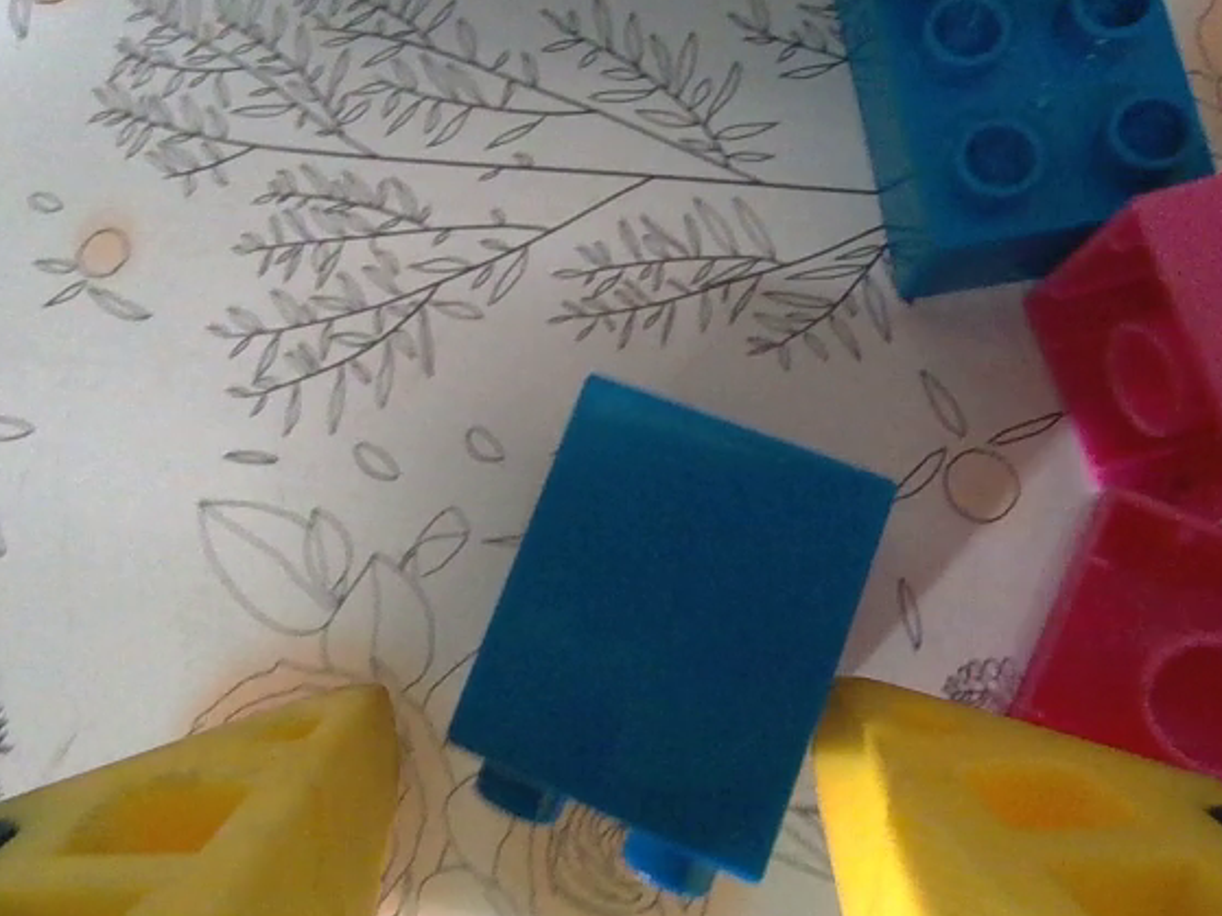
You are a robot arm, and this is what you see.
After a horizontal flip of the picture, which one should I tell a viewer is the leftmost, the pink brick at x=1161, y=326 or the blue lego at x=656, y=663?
The pink brick.
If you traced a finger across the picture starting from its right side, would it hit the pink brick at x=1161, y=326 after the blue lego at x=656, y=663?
No.
